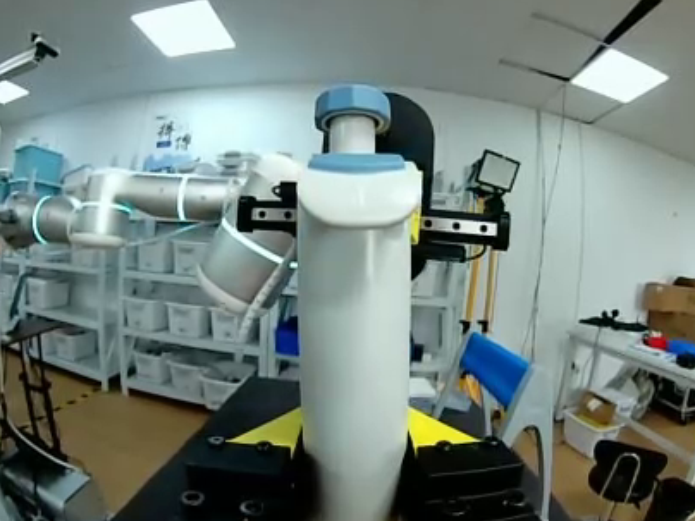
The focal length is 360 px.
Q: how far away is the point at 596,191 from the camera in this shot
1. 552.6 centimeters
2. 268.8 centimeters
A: 2
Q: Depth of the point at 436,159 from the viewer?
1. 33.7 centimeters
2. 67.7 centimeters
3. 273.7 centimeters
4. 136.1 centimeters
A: 3
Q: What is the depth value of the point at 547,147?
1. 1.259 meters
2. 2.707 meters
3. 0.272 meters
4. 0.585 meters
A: 2
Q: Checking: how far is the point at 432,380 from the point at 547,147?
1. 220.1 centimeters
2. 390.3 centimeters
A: 1
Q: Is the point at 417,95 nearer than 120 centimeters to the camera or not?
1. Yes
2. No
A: 2
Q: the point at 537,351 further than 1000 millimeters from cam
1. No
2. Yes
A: 2
